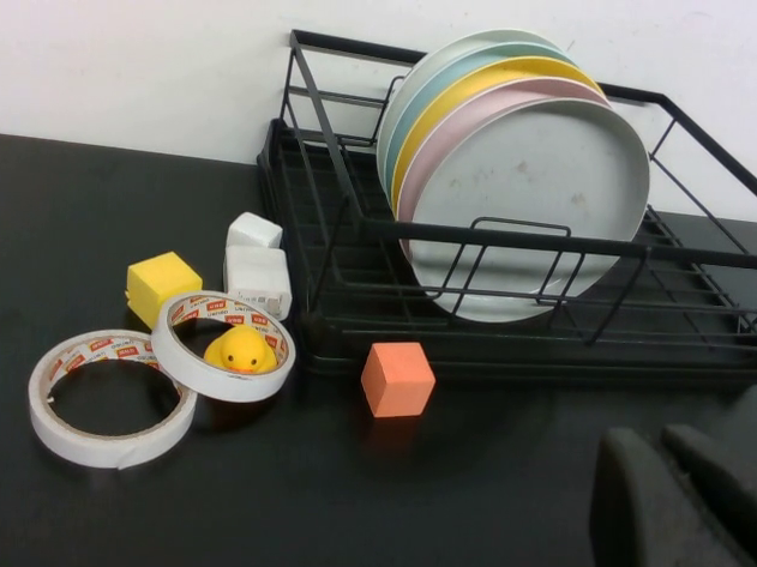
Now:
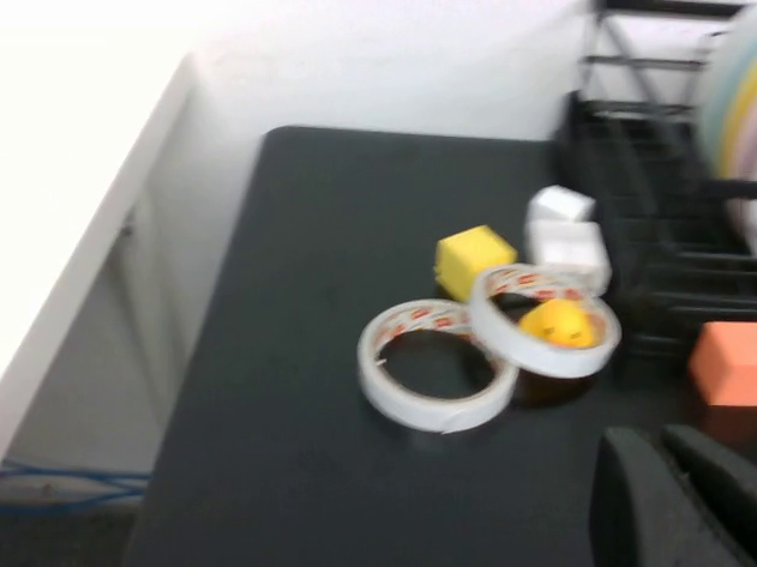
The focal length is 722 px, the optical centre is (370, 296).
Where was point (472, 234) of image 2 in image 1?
[160, 260]
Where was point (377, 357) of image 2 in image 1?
[48, 395]
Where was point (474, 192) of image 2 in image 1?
[175, 214]
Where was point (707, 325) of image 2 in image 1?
[373, 346]
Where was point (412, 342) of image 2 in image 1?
[93, 373]
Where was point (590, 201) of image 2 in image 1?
[279, 229]
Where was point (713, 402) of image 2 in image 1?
[377, 414]
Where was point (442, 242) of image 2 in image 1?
[132, 268]
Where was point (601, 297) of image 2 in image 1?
[285, 322]
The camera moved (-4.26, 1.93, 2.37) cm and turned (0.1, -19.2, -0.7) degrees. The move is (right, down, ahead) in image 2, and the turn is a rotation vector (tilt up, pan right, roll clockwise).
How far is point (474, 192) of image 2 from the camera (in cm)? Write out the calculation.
Same point in image 1: (175, 214)
Lens distortion: small
Without the rotation = (175, 214) rotated by (-0.1, 19.2, 0.7) degrees = (423, 217)
Disparity in x = 423 - 474 = -51 px
Pixels from centre = 423 - 370 = 53 px
Depth = (focal length * move right - pixels from centre * move ahead) / disparity = (722 * (-4.26) - 53 * 2.37) / (-51) = (-3075.72 - 125.61) / (-51) = -3201.33 / (-51) = 62.8 cm
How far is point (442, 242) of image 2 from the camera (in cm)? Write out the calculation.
Same point in image 1: (132, 268)
Lens distortion: small
Without the rotation = (132, 268) rotated by (-0.1, 19.2, 0.7) degrees = (382, 269)
Disparity in x = 382 - 442 = -60 px
Pixels from centre = 382 - 370 = 12 px
Depth = (focal length * move right - pixels from centre * move ahead) / disparity = (722 * (-4.26) - 12 * 2.37) / (-60) = (-3075.72 - 28.44) / (-60) = -3104.16 / (-60) = 51.7 cm
